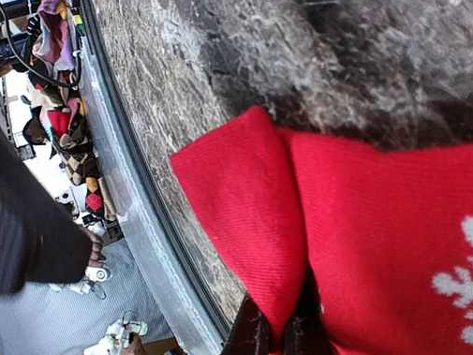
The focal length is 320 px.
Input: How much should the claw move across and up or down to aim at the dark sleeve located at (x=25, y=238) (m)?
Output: 0.047 to the left / 0.052 up
